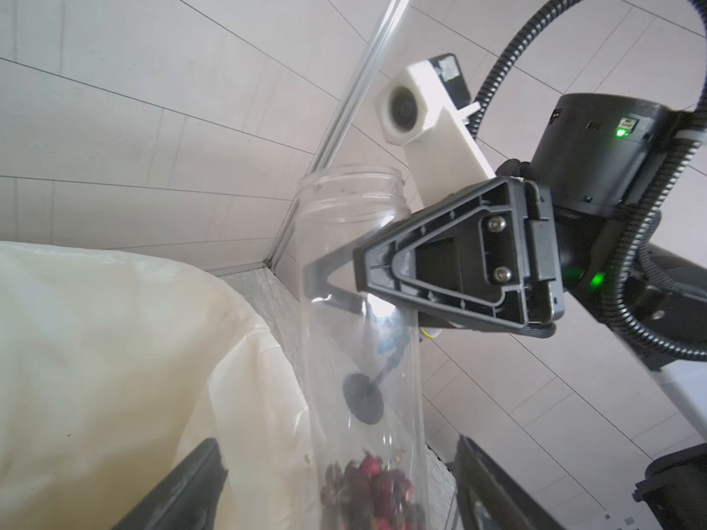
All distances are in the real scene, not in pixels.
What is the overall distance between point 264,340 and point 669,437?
723mm

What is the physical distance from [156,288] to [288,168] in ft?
1.721

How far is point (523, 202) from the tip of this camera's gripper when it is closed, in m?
0.139

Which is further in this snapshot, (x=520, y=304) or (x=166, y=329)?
(x=166, y=329)

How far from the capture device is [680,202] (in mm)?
492

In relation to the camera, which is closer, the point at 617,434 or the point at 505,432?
the point at 617,434

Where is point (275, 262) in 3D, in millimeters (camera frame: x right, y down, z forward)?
(-245, -4, 906)

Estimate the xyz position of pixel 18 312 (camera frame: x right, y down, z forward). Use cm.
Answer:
(-23.8, 3.1, 19.7)

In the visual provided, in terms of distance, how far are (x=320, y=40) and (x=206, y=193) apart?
349 mm

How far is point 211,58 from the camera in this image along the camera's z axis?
448 mm

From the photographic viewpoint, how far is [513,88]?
22.58 inches

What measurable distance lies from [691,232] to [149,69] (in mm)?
831

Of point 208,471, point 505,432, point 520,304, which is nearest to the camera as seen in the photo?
point 208,471

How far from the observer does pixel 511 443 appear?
2.187ft

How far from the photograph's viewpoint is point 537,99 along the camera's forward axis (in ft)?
1.834

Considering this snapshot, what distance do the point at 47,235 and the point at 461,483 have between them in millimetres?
614

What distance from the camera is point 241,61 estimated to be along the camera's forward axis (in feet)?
1.587

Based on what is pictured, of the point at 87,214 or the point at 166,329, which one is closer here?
the point at 166,329

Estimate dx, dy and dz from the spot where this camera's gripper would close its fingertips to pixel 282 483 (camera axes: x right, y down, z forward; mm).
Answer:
(-41, 78, 90)

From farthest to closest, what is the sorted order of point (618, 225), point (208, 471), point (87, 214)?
point (87, 214)
point (618, 225)
point (208, 471)

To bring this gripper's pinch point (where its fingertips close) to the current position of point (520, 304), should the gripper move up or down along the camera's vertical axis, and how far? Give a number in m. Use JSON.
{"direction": "up", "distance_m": 0.037}

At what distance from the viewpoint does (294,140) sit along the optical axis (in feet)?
2.201

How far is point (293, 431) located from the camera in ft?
0.648

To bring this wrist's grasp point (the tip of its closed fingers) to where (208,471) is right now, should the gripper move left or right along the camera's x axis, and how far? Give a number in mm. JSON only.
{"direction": "left", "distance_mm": 36}

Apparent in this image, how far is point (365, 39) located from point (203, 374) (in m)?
0.673

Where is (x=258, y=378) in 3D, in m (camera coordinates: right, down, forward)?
(-0.074, 0.083, 0.224)

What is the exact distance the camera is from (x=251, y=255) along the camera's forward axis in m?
0.826
